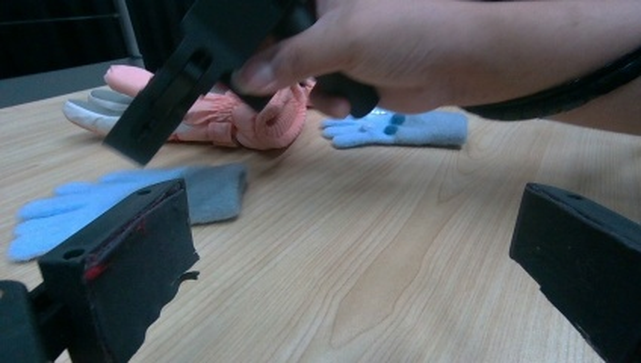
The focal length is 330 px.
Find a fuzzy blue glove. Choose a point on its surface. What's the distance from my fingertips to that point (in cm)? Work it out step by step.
Where the fingertips would meet: at (348, 203), depth ≈ 11.4 cm
Fuzzy blue glove: at (434, 127), depth ≈ 29.3 cm
Forward = object depth - fingertip depth = 29.3 - 11.4 = 17.9 cm
Right of the fingertips ≈ 9.2 cm
Down from the fingertips ≈ -5.6 cm
Total distance = √(forward² + right² + down²) = √(17.9² + 9.2² + (-5.6)²) = 20.9 cm
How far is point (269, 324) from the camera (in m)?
0.14
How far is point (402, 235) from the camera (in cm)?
19.5
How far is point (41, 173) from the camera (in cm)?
25.5
